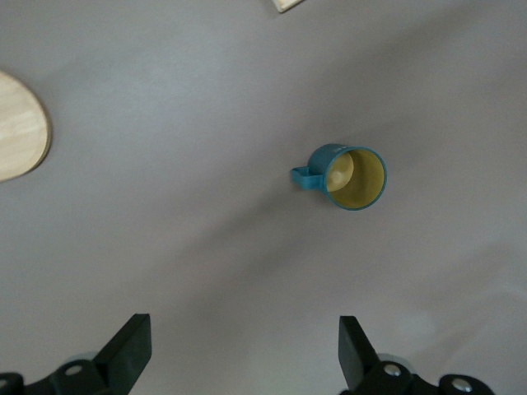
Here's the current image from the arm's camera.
[INFO] forward distance from the fingertips along the approach axis to the cup near x=351, y=177: 31.5cm.
[INFO] fingers-to-cup near x=351, y=177 vertical offset, gripper frame: Up 7.0cm.
[INFO] the cup near x=351, y=177 lateral position vs fingertips: Right 13.6cm.
